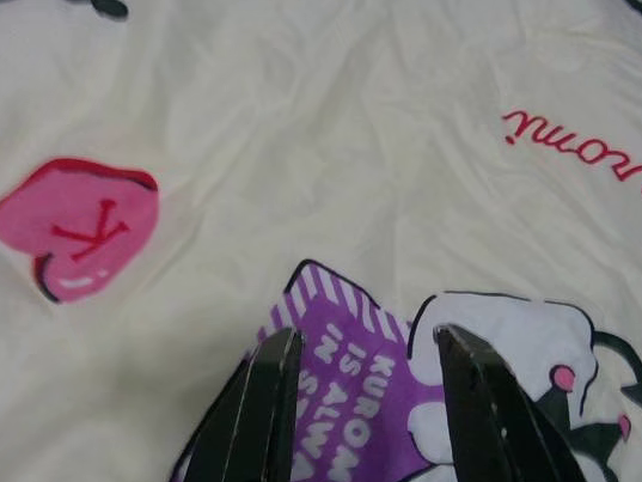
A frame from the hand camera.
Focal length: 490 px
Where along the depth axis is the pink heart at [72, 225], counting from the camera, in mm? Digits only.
174
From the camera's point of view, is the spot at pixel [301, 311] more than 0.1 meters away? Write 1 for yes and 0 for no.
1
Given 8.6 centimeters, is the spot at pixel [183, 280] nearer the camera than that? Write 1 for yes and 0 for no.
0
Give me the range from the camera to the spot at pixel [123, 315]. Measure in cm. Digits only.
16.4
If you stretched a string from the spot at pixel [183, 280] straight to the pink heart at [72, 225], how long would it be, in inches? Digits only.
1.7
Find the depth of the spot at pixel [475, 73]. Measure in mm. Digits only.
284
